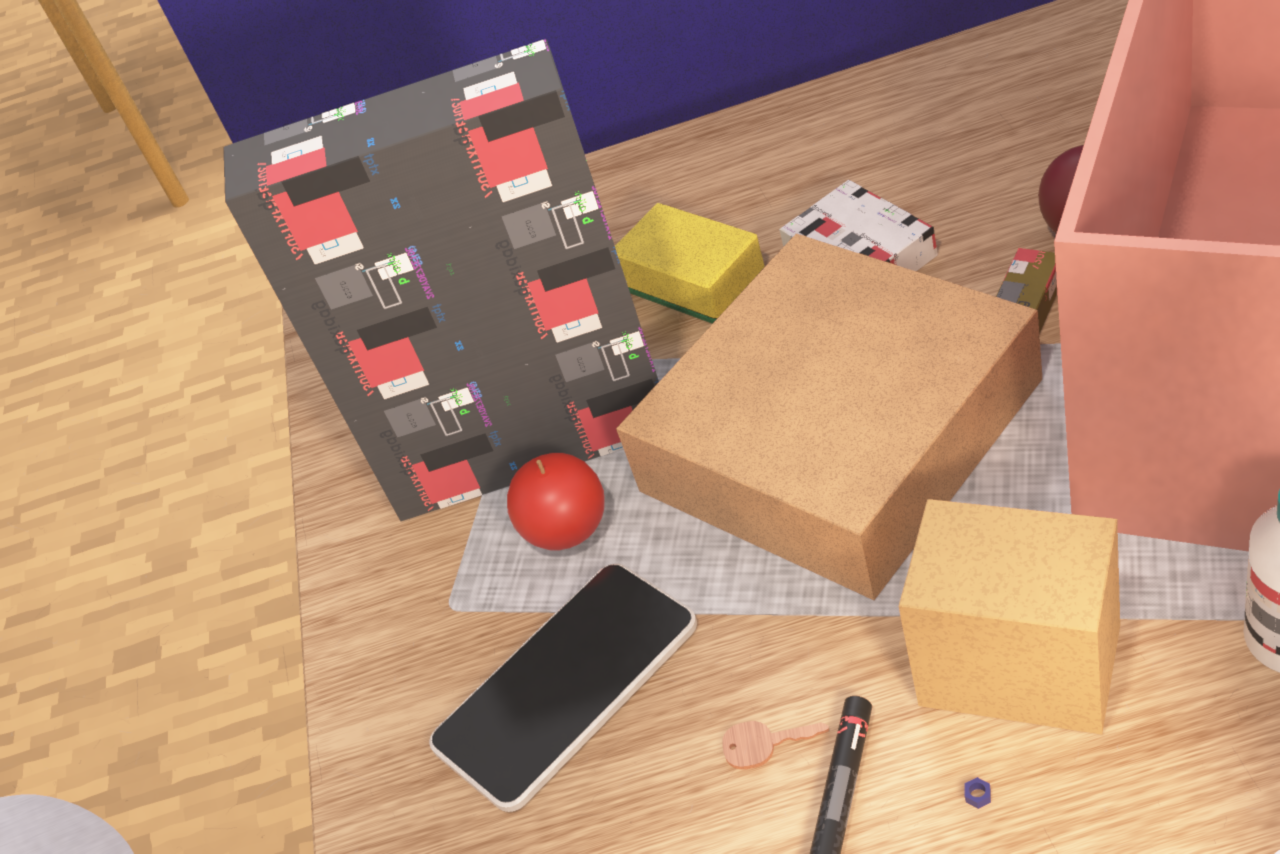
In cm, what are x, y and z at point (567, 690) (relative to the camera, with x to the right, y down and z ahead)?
(-4.2, 15.2, 90.2)

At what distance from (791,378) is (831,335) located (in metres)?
0.04

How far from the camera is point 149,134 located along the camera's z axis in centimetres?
237.6

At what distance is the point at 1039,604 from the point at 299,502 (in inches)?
20.90

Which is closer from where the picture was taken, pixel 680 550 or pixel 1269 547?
pixel 1269 547

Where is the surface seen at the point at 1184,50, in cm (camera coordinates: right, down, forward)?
(36.8, -25.4, 105.5)

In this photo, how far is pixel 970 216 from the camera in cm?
110.9

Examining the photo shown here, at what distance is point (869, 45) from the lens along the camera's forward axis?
4.421ft

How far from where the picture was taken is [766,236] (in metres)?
1.15

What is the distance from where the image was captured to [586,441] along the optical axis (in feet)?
3.35

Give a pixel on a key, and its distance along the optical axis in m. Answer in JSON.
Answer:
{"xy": [761, 742], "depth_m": 0.855}

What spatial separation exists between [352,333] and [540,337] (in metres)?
0.11

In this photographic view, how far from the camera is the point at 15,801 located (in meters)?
0.55

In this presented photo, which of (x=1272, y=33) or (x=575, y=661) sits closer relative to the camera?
(x=575, y=661)

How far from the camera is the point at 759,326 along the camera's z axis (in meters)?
0.99

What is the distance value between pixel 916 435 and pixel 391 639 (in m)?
0.35

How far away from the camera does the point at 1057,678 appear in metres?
0.79

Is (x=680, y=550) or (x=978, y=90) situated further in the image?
(x=978, y=90)
